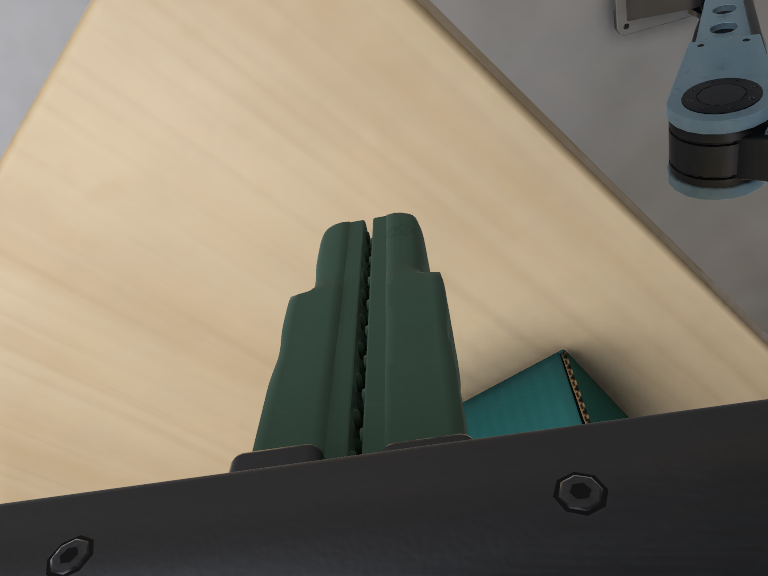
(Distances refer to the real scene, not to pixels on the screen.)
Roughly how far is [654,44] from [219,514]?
1095mm

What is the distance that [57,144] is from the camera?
0.268 meters

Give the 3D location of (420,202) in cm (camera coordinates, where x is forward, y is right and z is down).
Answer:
(29.1, 1.7, -3.9)

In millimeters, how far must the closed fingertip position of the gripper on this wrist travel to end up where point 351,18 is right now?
128

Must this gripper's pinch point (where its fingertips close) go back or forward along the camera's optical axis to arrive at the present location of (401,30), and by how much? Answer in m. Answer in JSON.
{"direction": "forward", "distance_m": 0.089}

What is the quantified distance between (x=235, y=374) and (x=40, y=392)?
0.380ft

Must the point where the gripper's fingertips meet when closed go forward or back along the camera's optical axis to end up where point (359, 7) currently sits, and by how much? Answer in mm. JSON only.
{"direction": "forward", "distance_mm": 84}

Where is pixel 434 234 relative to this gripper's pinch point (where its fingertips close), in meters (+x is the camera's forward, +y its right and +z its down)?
(0.150, 0.026, -0.017)

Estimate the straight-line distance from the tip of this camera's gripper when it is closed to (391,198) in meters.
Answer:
0.141

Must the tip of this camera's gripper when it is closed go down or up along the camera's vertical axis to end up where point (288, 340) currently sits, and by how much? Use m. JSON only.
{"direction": "down", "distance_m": 0.017}

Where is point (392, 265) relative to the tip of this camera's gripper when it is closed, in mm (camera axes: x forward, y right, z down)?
(-27, 3, 4)

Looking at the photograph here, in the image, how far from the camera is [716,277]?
50.70 inches

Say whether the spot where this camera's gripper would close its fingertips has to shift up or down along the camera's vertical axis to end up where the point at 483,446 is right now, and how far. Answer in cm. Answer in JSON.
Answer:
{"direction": "down", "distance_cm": 2.5}

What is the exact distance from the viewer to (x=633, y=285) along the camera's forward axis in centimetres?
32.6

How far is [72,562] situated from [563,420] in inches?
11.47

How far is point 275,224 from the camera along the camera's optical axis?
297 mm

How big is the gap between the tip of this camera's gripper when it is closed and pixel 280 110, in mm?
133

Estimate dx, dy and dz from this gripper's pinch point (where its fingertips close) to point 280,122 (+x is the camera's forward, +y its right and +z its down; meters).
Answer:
(0.112, -0.042, -0.061)

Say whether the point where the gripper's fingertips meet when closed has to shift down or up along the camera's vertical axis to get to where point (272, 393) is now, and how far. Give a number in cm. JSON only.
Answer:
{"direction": "down", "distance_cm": 2.5}

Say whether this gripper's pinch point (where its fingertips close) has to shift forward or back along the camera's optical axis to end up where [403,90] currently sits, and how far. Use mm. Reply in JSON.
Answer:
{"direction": "forward", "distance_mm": 104}
